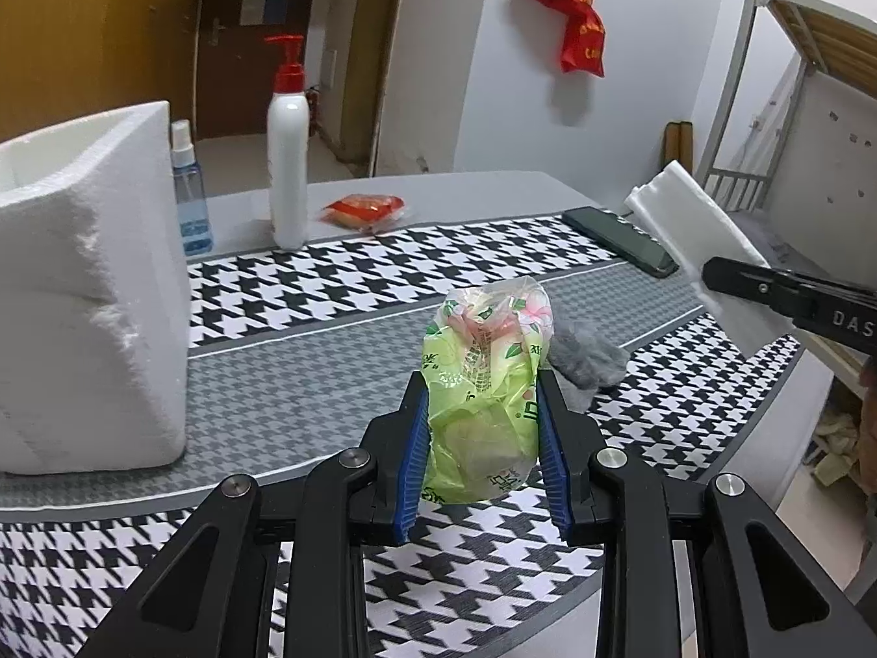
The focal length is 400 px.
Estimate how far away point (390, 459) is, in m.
0.079
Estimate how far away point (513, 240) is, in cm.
45.6
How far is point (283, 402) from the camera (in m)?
0.217
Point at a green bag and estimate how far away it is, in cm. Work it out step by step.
Position in the image: (486, 341)
Endpoints: (429, 390), (534, 390)
Apparent span = 534 - 429 = 105 px
Actual span: about 3.0 cm
Depth = focal length * actual span / apparent span = 400 * 3.0 / 105 = 11.4 cm
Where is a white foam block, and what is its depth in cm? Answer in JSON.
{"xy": [674, 209], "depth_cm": 20.1}
